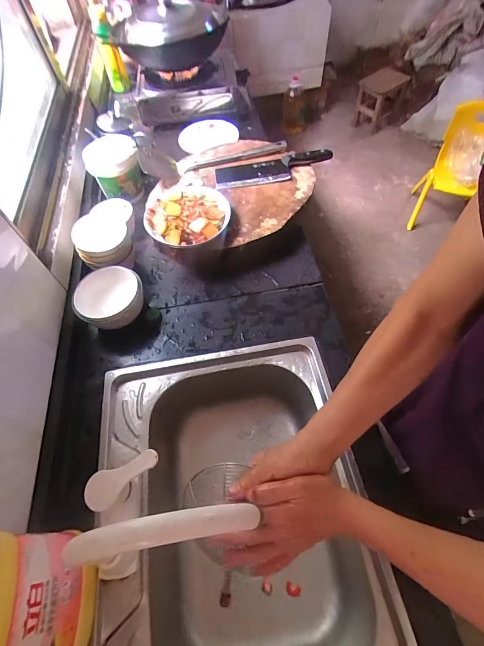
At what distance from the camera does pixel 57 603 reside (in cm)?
37.7

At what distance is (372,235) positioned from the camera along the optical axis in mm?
1777

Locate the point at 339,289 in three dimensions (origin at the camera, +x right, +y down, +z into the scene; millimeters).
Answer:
(494, -170, 1670)

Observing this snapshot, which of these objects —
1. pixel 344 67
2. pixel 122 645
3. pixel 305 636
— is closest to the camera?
pixel 122 645

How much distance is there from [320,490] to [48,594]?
0.329 meters

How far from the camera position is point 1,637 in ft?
1.041

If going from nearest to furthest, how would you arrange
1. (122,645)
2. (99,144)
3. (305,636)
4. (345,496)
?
(345,496), (122,645), (305,636), (99,144)

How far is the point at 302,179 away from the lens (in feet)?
2.656

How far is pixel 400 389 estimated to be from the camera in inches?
15.54

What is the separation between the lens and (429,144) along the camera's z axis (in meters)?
1.957

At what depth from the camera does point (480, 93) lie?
6.185 ft

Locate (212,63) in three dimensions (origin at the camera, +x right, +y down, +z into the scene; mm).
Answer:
(-91, -798, 1011)

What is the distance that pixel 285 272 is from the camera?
743mm

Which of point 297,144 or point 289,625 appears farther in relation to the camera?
point 297,144

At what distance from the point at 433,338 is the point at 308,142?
2.166 metres

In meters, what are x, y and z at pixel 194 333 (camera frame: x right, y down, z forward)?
(-0.100, 0.023, 0.684)

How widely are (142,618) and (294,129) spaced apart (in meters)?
2.347

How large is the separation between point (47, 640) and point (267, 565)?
0.249 m

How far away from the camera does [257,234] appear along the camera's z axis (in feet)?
2.355

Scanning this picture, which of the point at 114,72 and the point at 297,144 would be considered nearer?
the point at 114,72

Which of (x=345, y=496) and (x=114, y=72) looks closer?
(x=345, y=496)

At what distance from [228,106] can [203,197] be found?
53.9cm

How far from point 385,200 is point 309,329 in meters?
1.579
